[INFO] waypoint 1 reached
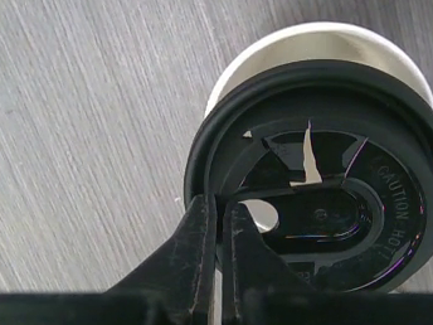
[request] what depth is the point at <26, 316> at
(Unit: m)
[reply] roughly 0.034 m
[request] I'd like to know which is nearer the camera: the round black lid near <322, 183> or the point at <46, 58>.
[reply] the round black lid near <322, 183>
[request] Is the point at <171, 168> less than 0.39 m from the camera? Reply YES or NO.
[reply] YES
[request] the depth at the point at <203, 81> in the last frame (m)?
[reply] roughly 0.279 m
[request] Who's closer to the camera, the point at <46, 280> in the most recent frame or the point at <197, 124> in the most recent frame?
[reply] the point at <197, 124> in the most recent frame
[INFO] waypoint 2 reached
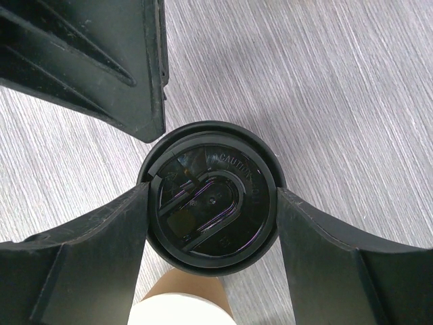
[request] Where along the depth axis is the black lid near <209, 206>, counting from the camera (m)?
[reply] roughly 0.146 m
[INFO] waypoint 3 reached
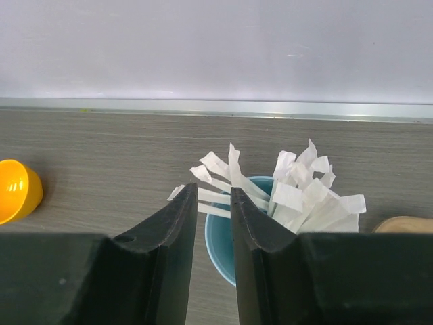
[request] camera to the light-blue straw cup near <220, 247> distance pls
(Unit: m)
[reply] roughly 0.255 m
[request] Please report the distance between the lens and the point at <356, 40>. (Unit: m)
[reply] roughly 0.295 m
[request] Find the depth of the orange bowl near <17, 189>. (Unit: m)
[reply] roughly 0.480 m
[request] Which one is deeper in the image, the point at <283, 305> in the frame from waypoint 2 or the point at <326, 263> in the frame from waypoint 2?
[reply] the point at <283, 305> in the frame from waypoint 2
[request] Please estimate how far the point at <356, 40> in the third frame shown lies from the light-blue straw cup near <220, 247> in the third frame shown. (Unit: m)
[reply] roughly 0.271 m
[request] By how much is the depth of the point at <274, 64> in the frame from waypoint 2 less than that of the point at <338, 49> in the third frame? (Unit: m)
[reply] 0.061 m
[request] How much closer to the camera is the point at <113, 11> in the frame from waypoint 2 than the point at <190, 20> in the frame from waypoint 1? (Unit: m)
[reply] 0.181 m
